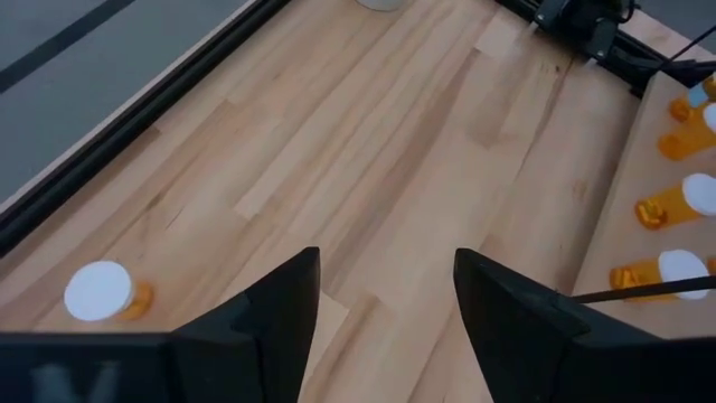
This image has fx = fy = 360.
Operator: Figure out the distance from the fingertips to the round white cap at (699, 184).
a: 179 millimeters
b: 278 millimeters
c: 432 millimeters
Robot: c
